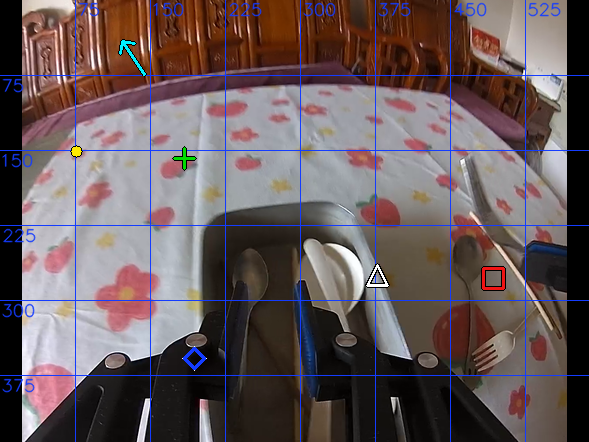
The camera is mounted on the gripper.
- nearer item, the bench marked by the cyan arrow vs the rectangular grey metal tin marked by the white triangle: The rectangular grey metal tin
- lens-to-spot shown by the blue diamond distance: 7.0 centimeters
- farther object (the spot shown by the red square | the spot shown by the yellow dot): The spot shown by the yellow dot
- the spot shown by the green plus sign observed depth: 35.7 centimeters
